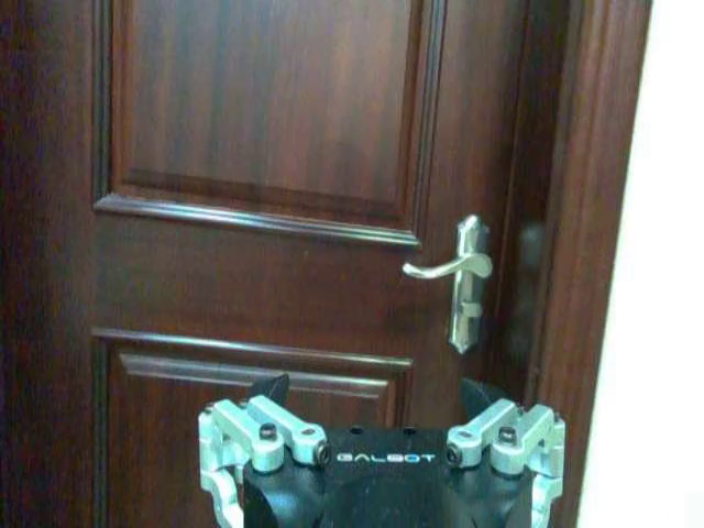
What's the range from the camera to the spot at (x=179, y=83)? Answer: 46.2 cm.
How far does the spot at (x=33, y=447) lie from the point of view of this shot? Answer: 49.7 cm.
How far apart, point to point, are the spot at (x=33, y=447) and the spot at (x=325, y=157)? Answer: 50.6 cm.
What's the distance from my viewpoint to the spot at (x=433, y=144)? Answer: 48.3 cm.
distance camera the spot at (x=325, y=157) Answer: 48.0 cm.
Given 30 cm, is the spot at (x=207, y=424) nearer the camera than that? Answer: Yes.
